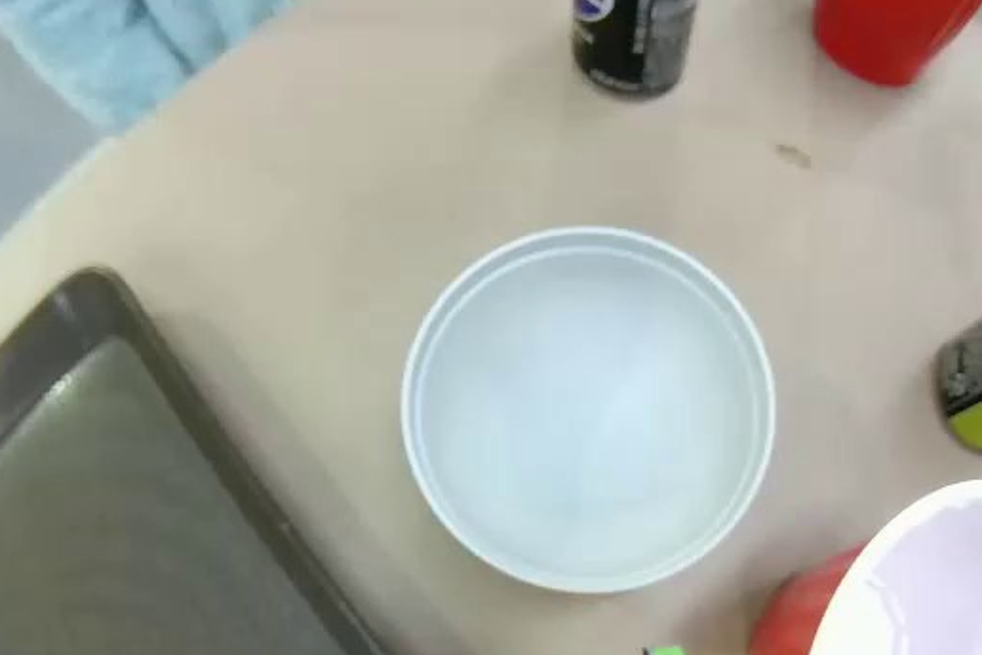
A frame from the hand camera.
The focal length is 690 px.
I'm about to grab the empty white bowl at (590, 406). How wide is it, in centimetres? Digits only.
11
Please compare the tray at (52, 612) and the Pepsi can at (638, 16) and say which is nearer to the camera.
Pepsi can
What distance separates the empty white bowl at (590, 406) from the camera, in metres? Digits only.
0.24
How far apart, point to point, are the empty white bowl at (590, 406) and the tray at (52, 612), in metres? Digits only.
0.24
